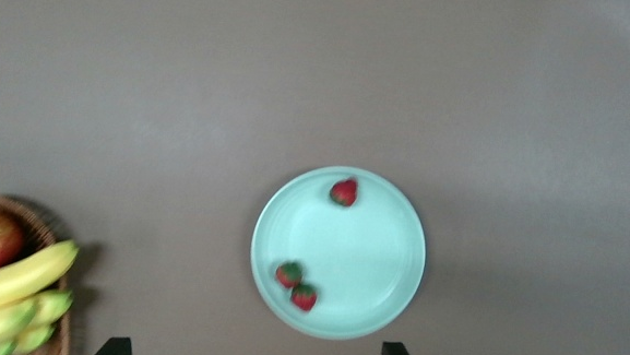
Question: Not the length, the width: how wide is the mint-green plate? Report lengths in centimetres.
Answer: around 19.9 centimetres

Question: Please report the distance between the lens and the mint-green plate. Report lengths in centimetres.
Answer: around 50.6 centimetres

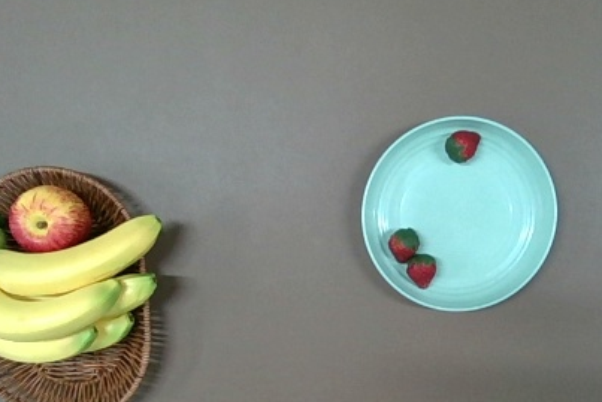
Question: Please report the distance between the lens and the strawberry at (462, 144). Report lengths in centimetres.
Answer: around 57.9 centimetres

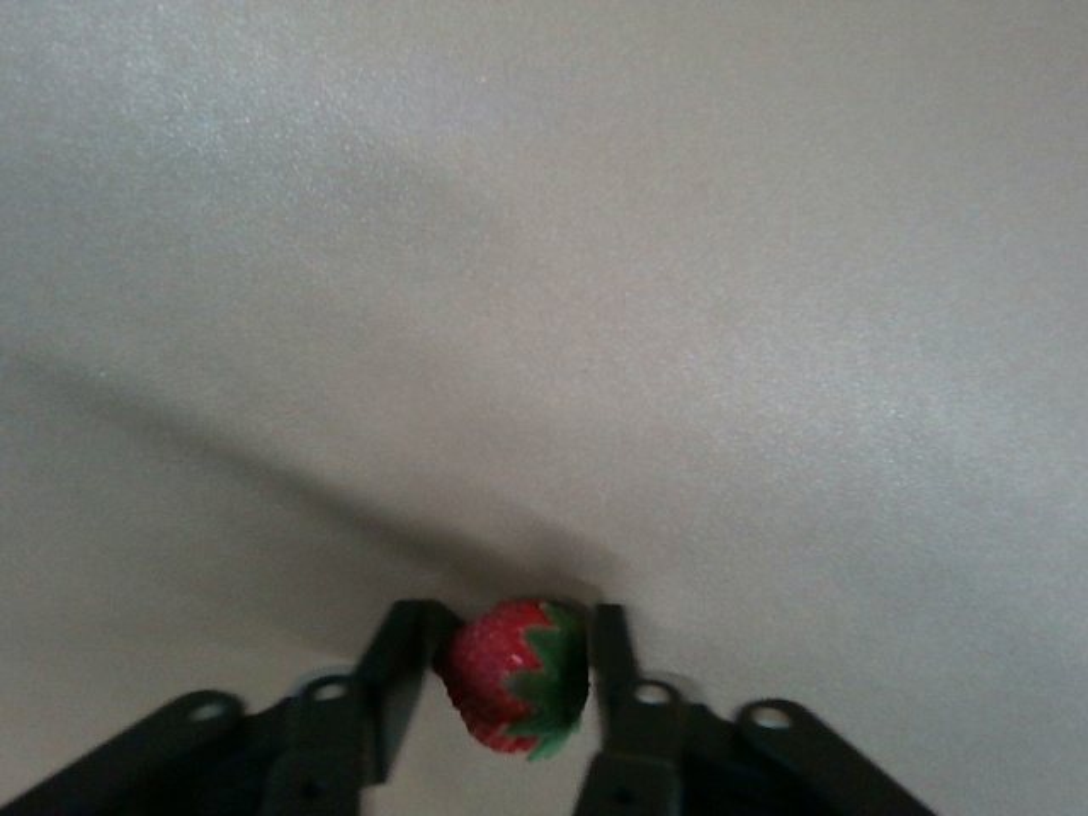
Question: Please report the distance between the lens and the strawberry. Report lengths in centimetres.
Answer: around 13.3 centimetres

